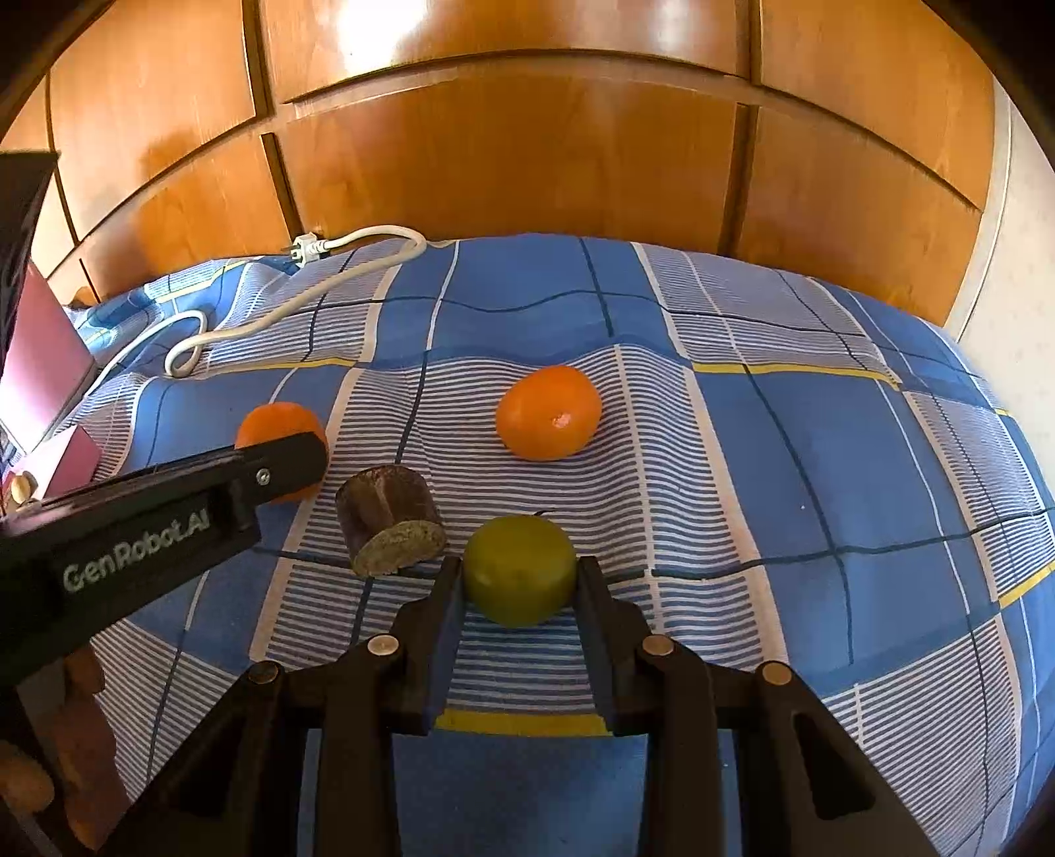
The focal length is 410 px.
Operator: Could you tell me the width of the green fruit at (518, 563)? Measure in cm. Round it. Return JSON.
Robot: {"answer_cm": 3}
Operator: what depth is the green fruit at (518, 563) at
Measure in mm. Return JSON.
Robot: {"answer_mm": 104}
